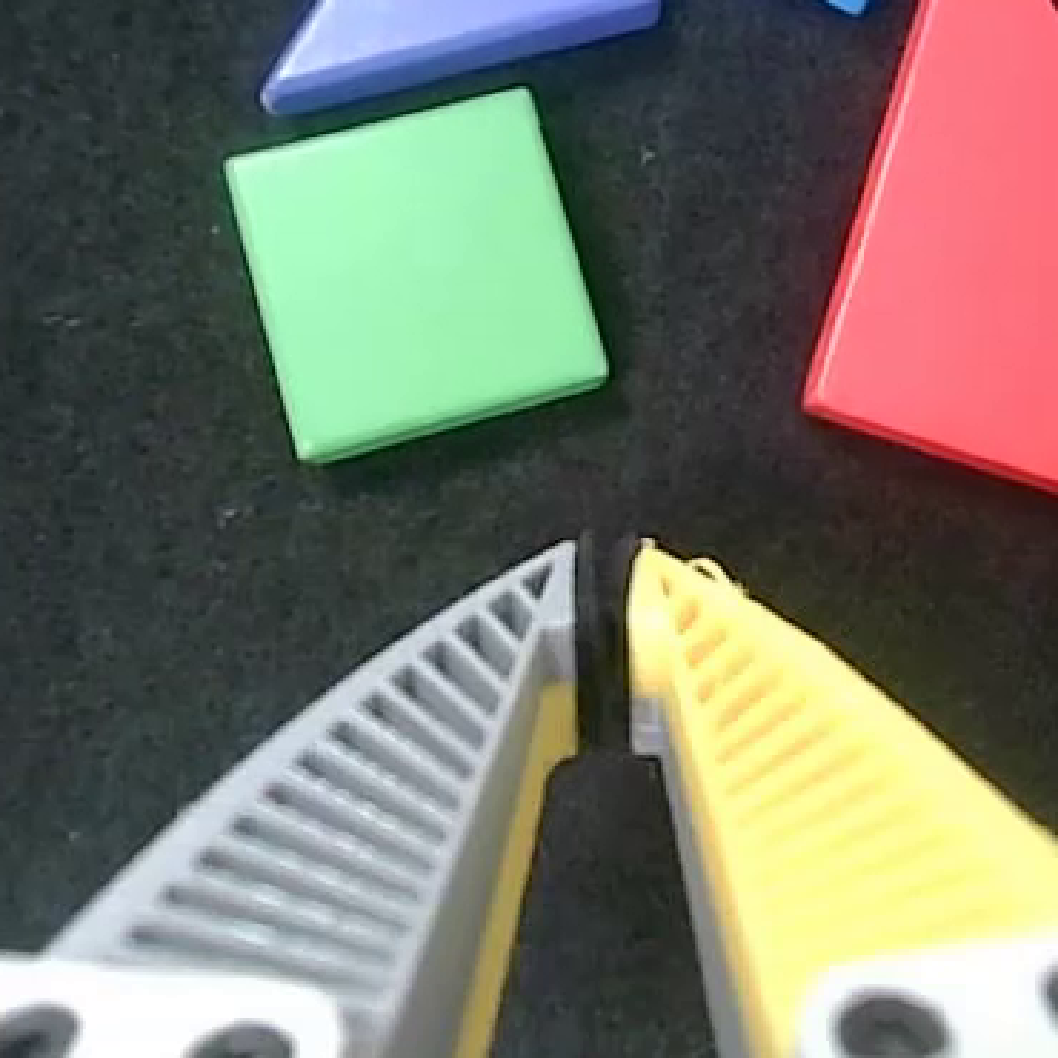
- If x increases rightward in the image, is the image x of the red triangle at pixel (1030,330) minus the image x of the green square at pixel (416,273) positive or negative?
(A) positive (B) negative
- A
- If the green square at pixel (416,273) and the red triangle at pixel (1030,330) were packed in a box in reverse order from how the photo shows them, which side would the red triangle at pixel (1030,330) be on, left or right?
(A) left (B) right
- A
